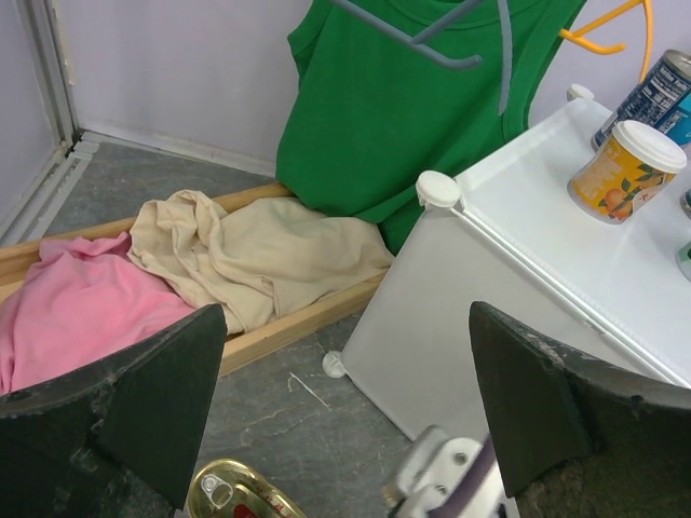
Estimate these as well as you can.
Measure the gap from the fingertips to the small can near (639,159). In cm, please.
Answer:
~33.6 centimetres
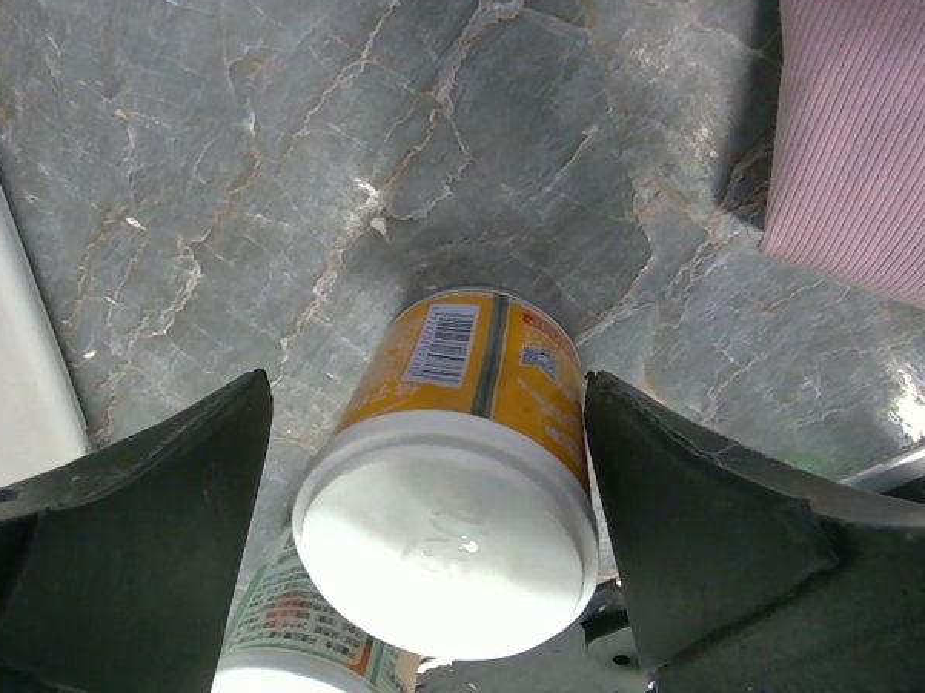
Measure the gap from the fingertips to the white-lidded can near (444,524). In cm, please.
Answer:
~3.8 centimetres
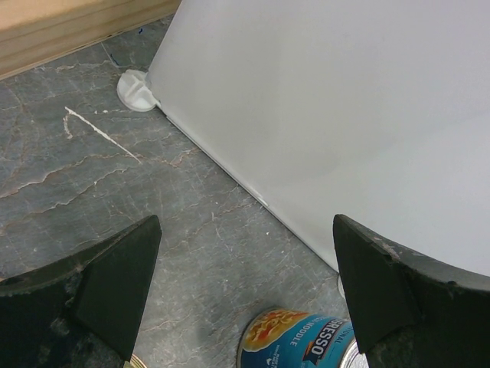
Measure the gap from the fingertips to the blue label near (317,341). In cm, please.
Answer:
~11.4 centimetres
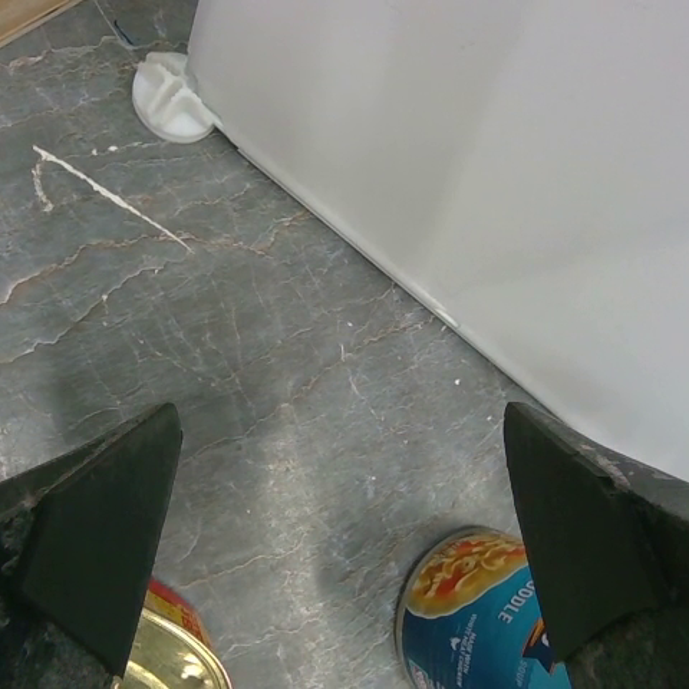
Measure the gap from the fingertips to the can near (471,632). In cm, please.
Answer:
~11.5 centimetres
